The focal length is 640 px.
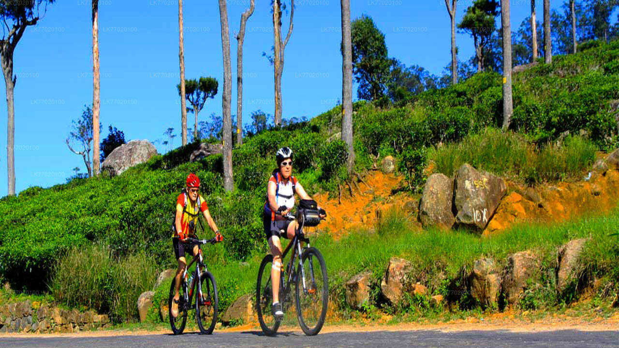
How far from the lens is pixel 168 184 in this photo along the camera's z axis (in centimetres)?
2306

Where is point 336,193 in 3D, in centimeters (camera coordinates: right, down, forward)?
(79, 57, 1848)

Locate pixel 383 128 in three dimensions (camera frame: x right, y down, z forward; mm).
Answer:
(2372, -1455, 20500)

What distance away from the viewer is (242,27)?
116 ft

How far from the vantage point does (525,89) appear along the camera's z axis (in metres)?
23.8

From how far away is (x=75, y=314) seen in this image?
1712 cm

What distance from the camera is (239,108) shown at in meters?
35.6

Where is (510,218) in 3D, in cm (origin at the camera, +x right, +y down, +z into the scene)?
(473, 104, 1502)

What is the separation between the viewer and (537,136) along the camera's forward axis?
17.4 meters

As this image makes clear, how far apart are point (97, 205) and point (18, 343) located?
14.5 m

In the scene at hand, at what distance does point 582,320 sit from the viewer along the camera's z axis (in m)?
8.41

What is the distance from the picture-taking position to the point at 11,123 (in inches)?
1517

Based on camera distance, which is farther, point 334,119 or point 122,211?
point 334,119

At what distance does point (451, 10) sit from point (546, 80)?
59.8 feet

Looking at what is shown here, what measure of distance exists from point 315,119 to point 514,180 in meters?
18.5

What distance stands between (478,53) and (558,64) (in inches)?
1087

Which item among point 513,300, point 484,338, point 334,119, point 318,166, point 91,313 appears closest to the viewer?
point 484,338

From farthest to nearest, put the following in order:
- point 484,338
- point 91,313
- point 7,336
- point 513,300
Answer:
point 91,313
point 7,336
point 513,300
point 484,338

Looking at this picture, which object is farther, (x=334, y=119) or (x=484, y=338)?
(x=334, y=119)

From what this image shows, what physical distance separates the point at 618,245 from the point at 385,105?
22458 millimetres

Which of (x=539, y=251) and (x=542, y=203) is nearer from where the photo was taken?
(x=539, y=251)

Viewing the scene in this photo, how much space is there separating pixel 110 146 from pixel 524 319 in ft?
135

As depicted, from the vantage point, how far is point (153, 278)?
16031mm
